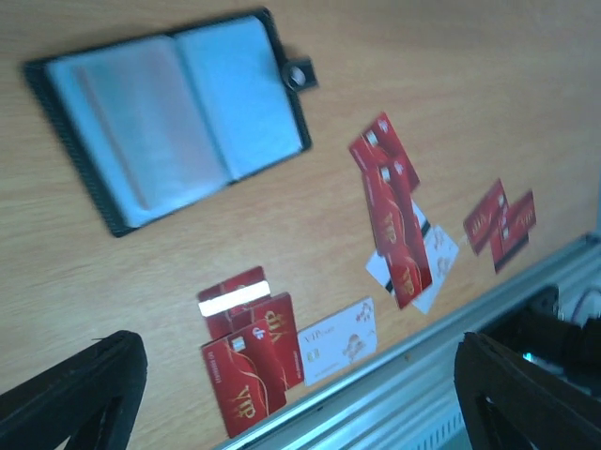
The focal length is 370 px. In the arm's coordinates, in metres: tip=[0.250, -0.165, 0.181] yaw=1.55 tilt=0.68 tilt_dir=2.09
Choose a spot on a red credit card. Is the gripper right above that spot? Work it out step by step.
Red credit card: at (276, 309)
Where the gripper would land: (150, 247)
Error right in the image ≈ 0.093 m
Error up in the image ≈ -0.060 m
Image right, in the arm's axes = (cos(yaw), sin(yaw)) = (cos(1.55), sin(1.55)) = (0.021, 1.000)
Image up, in the arm's axes = (-sin(yaw), cos(yaw)) = (-1.000, 0.021)
Move = error right × image right + error up × image up = 0.093 × (0.021, 1.000) + (-0.060) × (-1.000, 0.021) = (0.062, 0.092) m
Target = tip + move = (0.250, -0.165) + (0.062, 0.092) = (0.312, -0.073) m
Distance to move = √(0.062² + 0.092²) = 0.111 m
Lined up (within 0.02 m)? 0.111 ≥ 0.02, so no
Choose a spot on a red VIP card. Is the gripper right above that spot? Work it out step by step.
Red VIP card: at (240, 360)
Where the gripper would land: (150, 247)
Error right in the image ≈ 0.062 m
Error up in the image ≈ -0.096 m
Image right, in the arm's axes = (cos(yaw), sin(yaw)) = (cos(1.55), sin(1.55)) = (0.021, 1.000)
Image up, in the arm's axes = (-sin(yaw), cos(yaw)) = (-1.000, 0.021)
Move = error right × image right + error up × image up = 0.062 × (0.021, 1.000) + (-0.096) × (-1.000, 0.021) = (0.097, 0.060) m
Target = tip + move = (0.250, -0.165) + (0.097, 0.060) = (0.347, -0.105) m
Distance to move = √(0.097² + 0.060²) = 0.114 m
Lined up (within 0.02 m)? 0.114 ≥ 0.02, so no
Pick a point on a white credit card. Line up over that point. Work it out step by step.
White credit card: at (341, 339)
Where the gripper would land: (150, 247)
Error right in the image ≈ 0.162 m
Error up in the image ≈ -0.103 m
Image right, in the arm's axes = (cos(yaw), sin(yaw)) = (cos(1.55), sin(1.55)) = (0.021, 1.000)
Image up, in the arm's axes = (-sin(yaw), cos(yaw)) = (-1.000, 0.021)
Move = error right × image right + error up × image up = 0.162 × (0.021, 1.000) + (-0.103) × (-1.000, 0.021) = (0.106, 0.160) m
Target = tip + move = (0.250, -0.165) + (0.106, 0.160) = (0.356, -0.005) m
Distance to move = √(0.106² + 0.160²) = 0.192 m
Lined up before the move (within 0.02 m)? 0.192 ≥ 0.02, so no
